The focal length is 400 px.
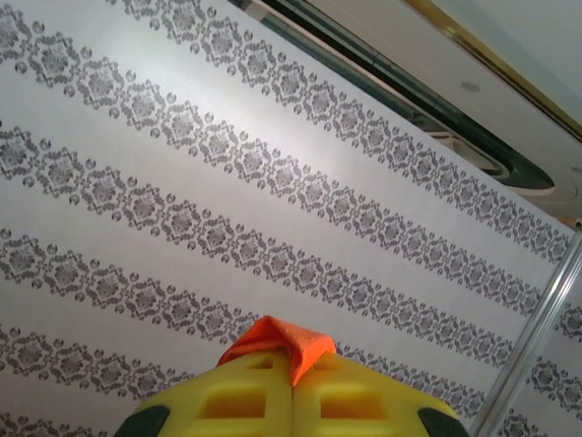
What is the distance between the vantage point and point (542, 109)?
543mm

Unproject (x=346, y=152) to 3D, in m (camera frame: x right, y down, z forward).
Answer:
(0.095, -0.112, 0.684)

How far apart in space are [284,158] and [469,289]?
497 mm

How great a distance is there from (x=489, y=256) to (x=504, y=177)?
16.8cm

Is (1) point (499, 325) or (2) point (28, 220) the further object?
(1) point (499, 325)

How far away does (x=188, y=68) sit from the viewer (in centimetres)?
57.2

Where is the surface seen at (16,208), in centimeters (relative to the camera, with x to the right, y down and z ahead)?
(-37.3, -1.3, 53.7)

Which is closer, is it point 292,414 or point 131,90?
point 292,414

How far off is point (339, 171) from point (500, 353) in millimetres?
599

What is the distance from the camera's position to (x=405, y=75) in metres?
0.61

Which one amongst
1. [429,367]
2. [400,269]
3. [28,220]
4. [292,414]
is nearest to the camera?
[292,414]

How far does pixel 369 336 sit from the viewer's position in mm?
781

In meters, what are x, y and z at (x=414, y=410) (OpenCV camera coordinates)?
(0.020, 0.030, 0.063)

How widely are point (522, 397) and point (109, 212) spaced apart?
3.055ft

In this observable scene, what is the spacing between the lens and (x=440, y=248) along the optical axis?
792mm

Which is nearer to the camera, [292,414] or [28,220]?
[292,414]

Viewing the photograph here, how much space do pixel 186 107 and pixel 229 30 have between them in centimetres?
12.7

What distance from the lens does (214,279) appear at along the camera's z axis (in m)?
0.65

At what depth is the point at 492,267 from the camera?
0.85 meters

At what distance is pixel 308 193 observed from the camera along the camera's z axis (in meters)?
0.68

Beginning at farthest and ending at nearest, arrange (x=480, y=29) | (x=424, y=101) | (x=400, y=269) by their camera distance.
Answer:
(x=400, y=269) > (x=424, y=101) > (x=480, y=29)

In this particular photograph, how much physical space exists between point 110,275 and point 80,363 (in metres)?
0.15

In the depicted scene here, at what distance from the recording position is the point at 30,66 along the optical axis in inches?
19.98
